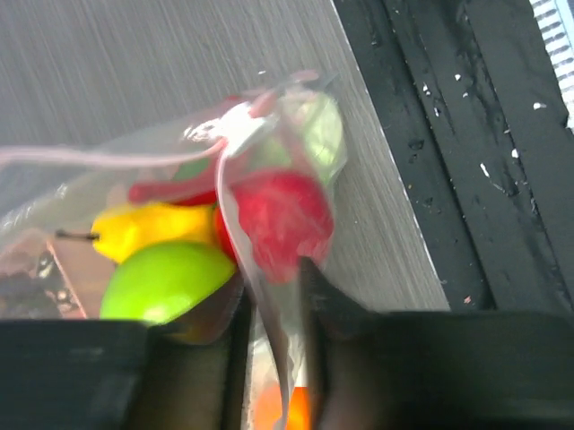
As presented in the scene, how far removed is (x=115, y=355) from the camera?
1.30 inches

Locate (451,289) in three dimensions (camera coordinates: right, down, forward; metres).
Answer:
(0.169, 0.075, 0.362)

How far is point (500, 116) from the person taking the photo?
315 mm

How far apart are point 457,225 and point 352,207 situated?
0.11 metres

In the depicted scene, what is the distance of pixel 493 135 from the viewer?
12.56 inches

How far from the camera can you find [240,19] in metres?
0.39

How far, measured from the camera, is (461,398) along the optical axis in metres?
0.03

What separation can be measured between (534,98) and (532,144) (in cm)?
3.9

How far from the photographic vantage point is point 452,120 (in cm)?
32.9

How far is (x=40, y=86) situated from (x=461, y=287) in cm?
61.6

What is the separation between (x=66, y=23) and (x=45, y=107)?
0.398 ft

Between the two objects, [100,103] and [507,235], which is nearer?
[507,235]

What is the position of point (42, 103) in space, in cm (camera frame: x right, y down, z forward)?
(-35.9, -16.7, 51.0)

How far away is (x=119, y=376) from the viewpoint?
0.111ft

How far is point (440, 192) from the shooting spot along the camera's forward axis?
35.4 centimetres

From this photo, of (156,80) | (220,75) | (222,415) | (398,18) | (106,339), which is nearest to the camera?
(106,339)

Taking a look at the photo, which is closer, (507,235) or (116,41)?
(507,235)
